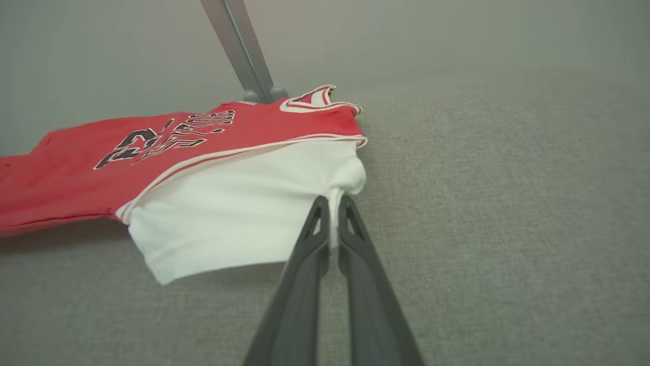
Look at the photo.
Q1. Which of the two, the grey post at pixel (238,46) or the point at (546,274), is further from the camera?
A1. grey post at pixel (238,46)

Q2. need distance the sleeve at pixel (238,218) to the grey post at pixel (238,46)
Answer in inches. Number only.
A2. 20

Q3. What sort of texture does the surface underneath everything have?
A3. A fine, fabric-like texture

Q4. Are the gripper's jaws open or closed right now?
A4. They are closed or very nearly closed.

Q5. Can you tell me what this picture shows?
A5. A gripper is at the edge of a red and white garment with dark lettering, which lies on a grey surface.

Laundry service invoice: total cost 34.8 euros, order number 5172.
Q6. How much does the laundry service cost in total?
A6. The total cost is 34.8 euros.

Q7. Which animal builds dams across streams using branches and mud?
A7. The beaver

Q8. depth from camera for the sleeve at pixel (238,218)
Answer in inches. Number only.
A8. 5

